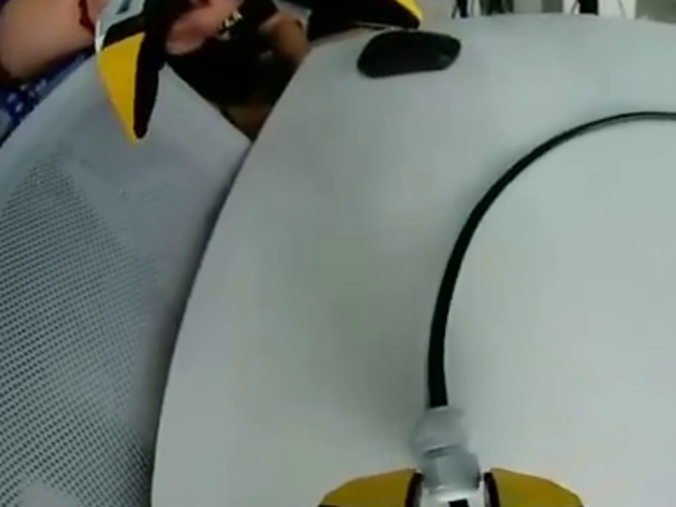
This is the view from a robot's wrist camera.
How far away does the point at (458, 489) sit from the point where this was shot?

0.094 metres

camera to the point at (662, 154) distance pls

0.172 metres

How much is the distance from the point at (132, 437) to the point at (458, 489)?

0.195 metres

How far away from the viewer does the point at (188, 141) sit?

0.292 metres

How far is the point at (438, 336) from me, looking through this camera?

0.147 metres

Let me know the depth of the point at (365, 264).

0.193 metres

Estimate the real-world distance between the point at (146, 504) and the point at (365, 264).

0.195 metres

